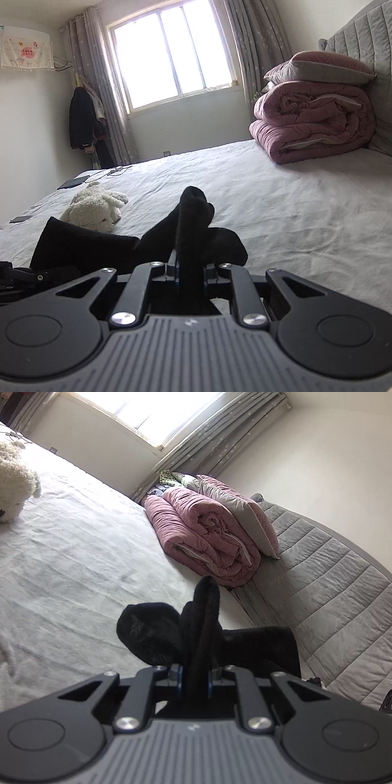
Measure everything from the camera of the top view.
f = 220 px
Between the pink rolled quilt at (314, 120) and pixel (79, 69), the one that comes first in depth is the pink rolled quilt at (314, 120).
The range from the camera to the white plush dog at (96, 208) is 1.8 feet.
The camera sees pixel (9, 252) at a depth of 1.9 feet.
The estimated depth of pixel (126, 11) from the camera is 6.7 feet.
The pink rolled quilt at (314, 120) and the white plush dog at (96, 208) sit about 2.7 feet from each other.
Relative to the camera, pixel (187, 138) sits at a depth of 8.3 feet.
From the lens, pixel (61, 62) is about 7.0 feet away.
